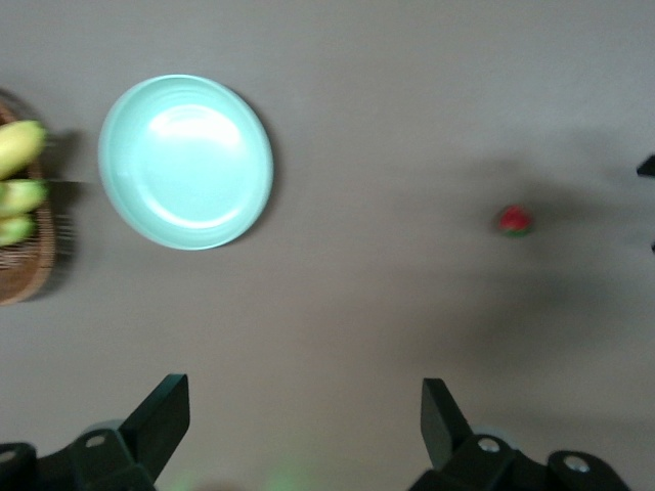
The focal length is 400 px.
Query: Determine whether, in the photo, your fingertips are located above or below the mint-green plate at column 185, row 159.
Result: below
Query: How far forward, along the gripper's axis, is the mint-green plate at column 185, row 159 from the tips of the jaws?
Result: 12.6 inches
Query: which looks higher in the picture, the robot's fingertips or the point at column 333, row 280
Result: the point at column 333, row 280
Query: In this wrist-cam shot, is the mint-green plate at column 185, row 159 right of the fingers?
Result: no
